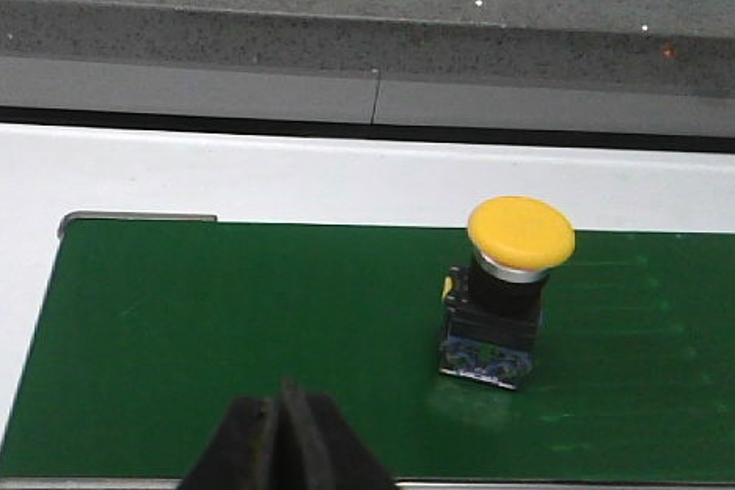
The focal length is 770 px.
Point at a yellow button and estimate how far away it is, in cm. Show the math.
Location: (522, 233)
Edges: (468, 227), (574, 238)
Span in pixels = sqrt((574 - 468)**2 + (238 - 227)**2) = 107 px
Actual span ~ 3.8 cm
Distance from the camera = focal length * actual span / span in pixels = 770 * 3.8 / 107 = 27.3 cm
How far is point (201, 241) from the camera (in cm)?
38.5
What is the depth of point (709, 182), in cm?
55.5
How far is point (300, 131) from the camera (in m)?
0.582
